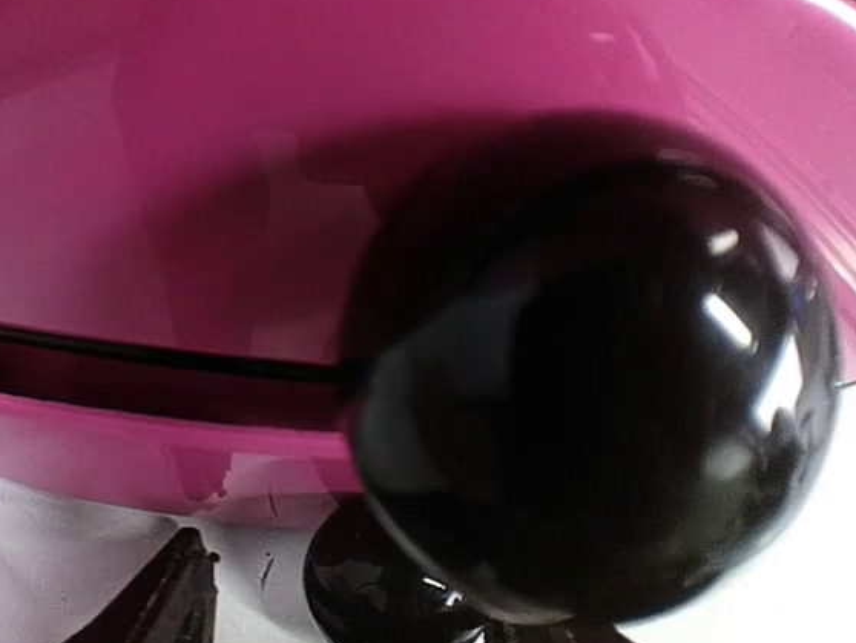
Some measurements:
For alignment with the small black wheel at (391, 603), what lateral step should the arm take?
right: 0.006 m

